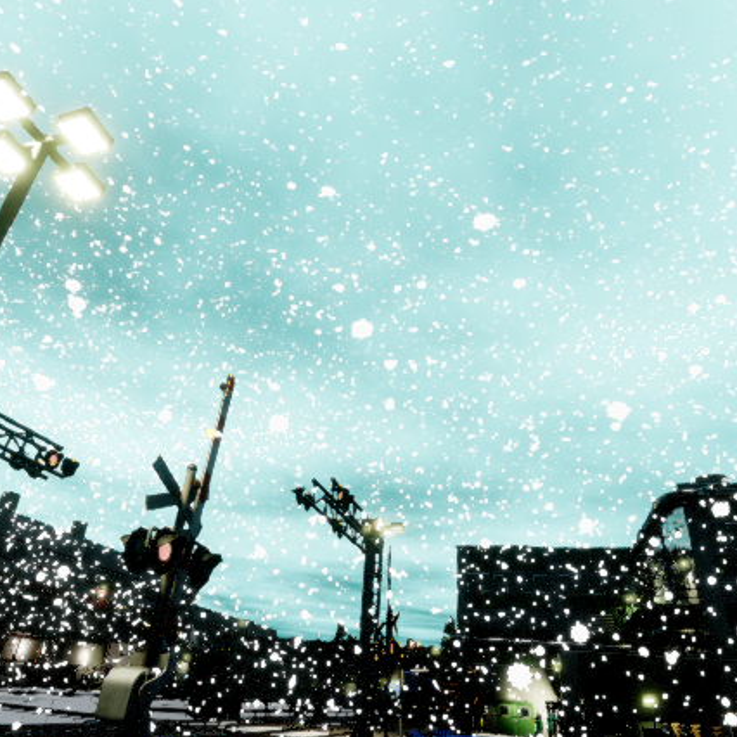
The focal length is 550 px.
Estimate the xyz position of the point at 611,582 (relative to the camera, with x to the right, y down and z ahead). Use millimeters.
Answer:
(20904, 18596, 47897)

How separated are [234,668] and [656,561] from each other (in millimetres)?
33206

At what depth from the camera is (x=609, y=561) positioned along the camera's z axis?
160ft

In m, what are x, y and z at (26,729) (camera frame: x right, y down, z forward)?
(-10.58, 11.20, 16.35)

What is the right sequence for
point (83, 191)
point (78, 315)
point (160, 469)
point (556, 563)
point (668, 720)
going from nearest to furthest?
point (78, 315)
point (160, 469)
point (83, 191)
point (668, 720)
point (556, 563)

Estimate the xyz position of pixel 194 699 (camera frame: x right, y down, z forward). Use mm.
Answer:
(-11616, 22163, 35674)

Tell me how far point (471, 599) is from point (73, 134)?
49.7m

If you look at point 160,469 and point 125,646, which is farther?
point 125,646

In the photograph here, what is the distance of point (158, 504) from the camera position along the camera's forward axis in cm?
942

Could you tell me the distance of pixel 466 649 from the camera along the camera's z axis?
4769 cm

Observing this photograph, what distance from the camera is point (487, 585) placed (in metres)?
50.3

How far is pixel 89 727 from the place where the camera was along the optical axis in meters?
18.6

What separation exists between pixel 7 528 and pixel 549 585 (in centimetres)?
5171

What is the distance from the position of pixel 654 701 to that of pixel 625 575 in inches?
743

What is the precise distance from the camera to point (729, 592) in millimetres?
31858

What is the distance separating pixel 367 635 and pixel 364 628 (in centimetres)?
33

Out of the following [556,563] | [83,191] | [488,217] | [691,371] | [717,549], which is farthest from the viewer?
[556,563]

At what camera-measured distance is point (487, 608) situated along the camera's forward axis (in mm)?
49227

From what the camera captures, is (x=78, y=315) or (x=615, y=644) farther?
(x=615, y=644)

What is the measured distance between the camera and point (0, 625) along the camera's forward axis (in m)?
49.5

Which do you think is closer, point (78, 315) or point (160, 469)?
point (78, 315)

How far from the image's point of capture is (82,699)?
134 feet

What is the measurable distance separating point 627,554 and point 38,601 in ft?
188
